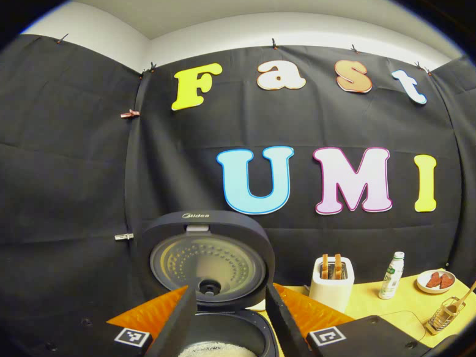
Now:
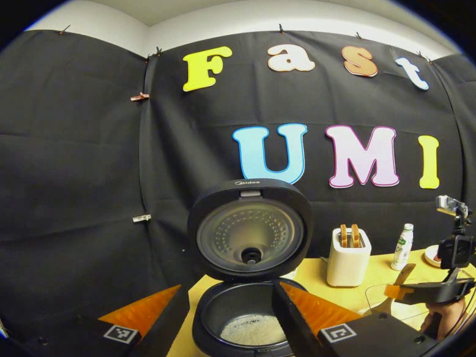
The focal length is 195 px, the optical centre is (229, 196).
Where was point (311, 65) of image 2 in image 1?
[301, 82]
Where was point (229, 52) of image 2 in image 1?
[219, 70]
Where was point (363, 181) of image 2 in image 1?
[353, 207]
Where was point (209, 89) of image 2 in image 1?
[196, 108]
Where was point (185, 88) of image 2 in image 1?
[173, 107]
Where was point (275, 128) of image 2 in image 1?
[260, 151]
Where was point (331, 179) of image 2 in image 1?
[317, 205]
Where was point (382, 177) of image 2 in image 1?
[373, 202]
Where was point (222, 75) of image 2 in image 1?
[210, 94]
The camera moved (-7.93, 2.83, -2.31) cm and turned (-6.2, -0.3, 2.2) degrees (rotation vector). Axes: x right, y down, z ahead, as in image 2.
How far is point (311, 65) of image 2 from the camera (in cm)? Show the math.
In image 1: (301, 82)
Lens distortion: too large to triangulate
Estimated depth ≈ 70.3 cm
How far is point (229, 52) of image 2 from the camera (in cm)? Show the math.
In image 1: (219, 70)
Lens distortion: too large to triangulate
Estimated depth ≈ 79.2 cm
